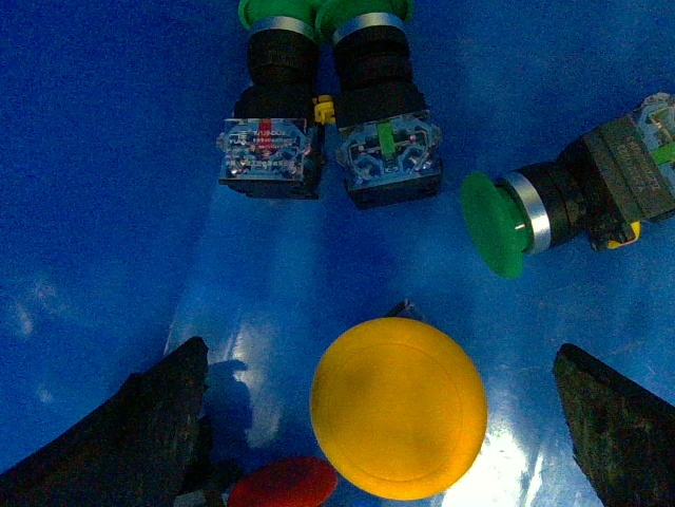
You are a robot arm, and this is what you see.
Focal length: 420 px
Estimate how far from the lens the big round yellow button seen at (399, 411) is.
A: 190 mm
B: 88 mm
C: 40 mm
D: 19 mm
B
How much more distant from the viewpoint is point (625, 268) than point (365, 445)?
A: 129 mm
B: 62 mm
B
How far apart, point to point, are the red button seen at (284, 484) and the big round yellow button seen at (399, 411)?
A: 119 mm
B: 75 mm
B
